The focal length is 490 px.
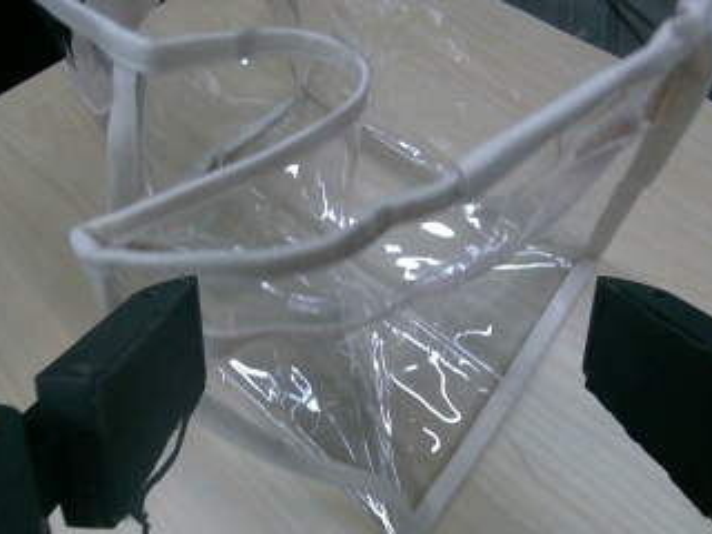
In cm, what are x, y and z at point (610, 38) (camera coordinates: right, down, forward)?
(73.3, -65.7, 138.5)

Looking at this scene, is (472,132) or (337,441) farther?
(472,132)

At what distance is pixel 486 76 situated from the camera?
372 millimetres

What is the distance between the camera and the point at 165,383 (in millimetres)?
79

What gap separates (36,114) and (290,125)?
20.2 cm

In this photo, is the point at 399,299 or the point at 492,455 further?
the point at 399,299

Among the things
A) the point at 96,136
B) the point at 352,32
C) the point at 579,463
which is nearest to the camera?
the point at 579,463

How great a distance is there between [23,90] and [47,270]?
18.1cm

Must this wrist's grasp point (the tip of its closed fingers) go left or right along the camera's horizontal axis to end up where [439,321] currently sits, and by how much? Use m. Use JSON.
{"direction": "right", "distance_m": 0.040}

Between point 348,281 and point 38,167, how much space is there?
24.6 cm

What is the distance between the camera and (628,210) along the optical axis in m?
0.298

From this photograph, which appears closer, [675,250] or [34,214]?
[675,250]

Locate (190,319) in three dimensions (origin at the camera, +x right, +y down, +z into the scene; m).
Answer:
(-0.030, 0.009, 0.087)

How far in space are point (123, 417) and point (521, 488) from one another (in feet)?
0.731

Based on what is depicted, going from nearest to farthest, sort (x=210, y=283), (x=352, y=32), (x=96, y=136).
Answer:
(x=210, y=283) < (x=96, y=136) < (x=352, y=32)

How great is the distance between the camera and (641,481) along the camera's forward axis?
0.236m

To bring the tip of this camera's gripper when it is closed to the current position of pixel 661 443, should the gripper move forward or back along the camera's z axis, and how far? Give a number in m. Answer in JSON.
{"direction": "back", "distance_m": 0.035}

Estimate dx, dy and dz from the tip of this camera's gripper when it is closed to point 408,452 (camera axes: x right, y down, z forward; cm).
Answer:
(1.8, 8.8, 13.3)

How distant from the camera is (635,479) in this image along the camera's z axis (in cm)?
23.7

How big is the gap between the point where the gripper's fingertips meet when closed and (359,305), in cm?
17.3

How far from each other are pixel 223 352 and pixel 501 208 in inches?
7.66

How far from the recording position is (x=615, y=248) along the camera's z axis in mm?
298

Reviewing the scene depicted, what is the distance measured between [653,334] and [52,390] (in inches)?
3.50

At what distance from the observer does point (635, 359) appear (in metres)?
0.082

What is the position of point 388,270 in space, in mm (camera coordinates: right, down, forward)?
(20, 2, 295)

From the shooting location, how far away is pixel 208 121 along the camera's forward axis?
1.185ft

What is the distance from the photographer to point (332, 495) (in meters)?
0.239
